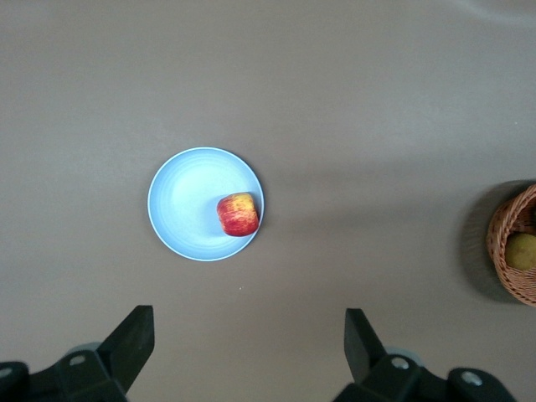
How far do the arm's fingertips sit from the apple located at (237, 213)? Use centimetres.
Looks like 35.3 centimetres.
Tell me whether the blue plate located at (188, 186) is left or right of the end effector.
Left, judging by the image.
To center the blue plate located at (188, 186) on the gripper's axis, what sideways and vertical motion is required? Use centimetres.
You'd move 13.4 centimetres left and 5.8 centimetres up.
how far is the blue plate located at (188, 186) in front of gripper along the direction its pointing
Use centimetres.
It's 41.2 centimetres.
